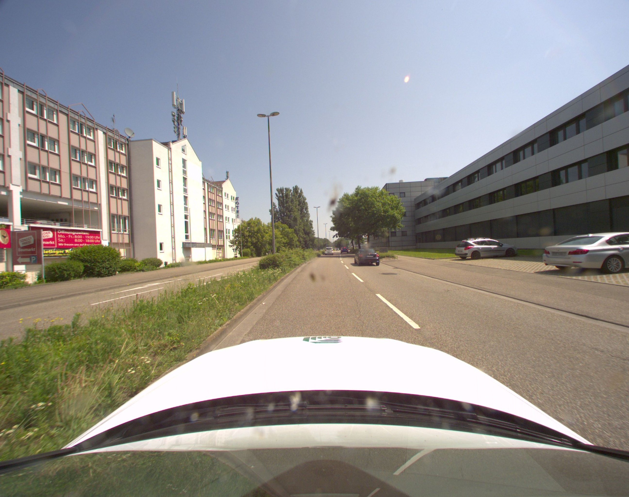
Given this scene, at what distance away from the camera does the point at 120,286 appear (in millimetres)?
13163

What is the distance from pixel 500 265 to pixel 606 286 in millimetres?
6448

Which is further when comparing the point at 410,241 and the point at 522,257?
the point at 410,241

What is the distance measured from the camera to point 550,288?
724 centimetres

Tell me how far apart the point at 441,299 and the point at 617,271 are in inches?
312

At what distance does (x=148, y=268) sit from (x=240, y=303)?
20804mm

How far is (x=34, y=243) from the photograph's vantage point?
14351 millimetres

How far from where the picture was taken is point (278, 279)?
1047 centimetres

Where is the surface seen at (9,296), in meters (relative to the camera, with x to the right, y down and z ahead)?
(-13.97, 2.21, 10.63)

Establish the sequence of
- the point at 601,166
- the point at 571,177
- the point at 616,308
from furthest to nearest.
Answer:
the point at 571,177
the point at 601,166
the point at 616,308

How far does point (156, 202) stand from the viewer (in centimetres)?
3069

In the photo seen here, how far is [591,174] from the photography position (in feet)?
54.4

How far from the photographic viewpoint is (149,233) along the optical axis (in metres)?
30.4

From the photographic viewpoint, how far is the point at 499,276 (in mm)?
10008

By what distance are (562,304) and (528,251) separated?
17.7 metres

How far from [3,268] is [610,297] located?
35522 mm

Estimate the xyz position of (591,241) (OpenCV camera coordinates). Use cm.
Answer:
(1048, -21, 903)

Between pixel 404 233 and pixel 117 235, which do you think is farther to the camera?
pixel 404 233

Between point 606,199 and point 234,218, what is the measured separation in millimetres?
61423

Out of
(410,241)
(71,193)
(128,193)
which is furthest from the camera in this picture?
(410,241)

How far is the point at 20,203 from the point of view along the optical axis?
20.0 meters

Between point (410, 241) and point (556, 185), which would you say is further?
point (410, 241)

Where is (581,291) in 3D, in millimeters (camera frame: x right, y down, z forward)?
(7398, 1234, 6632)
